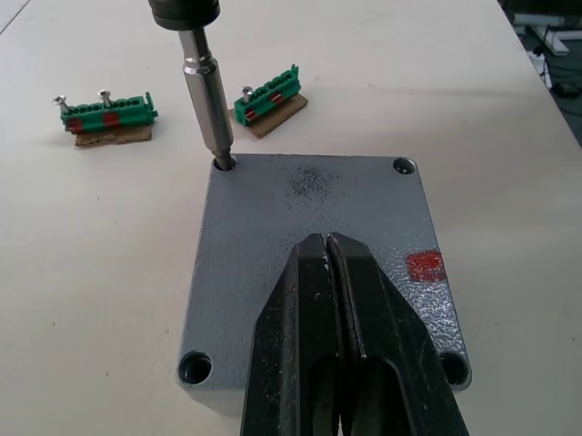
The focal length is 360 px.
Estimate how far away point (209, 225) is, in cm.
11.3
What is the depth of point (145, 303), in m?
0.149
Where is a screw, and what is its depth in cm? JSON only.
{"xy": [59, 100], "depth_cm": 18.9}
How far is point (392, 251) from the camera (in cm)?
10.8
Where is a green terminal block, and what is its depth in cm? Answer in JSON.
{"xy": [284, 86], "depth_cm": 20.8}
